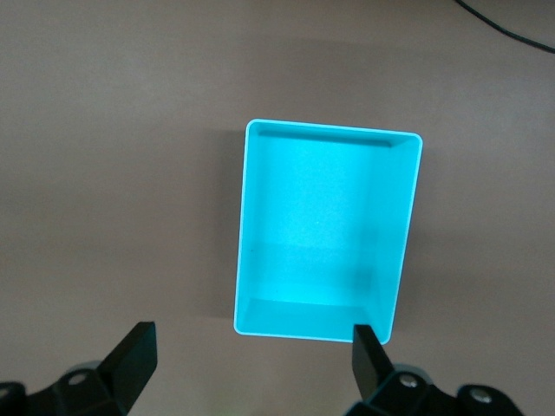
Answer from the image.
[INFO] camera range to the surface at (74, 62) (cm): 53.4
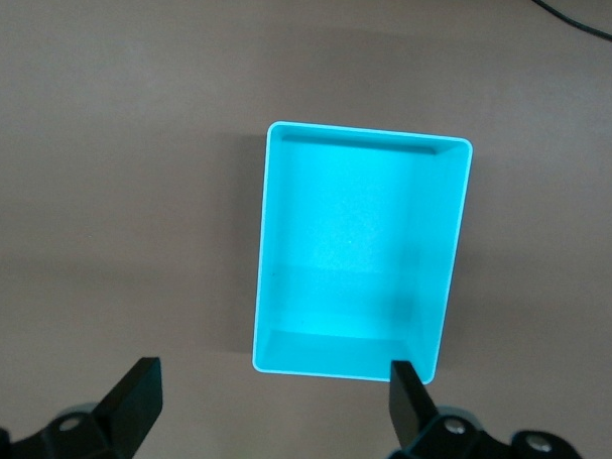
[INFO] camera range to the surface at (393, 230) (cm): 57.6
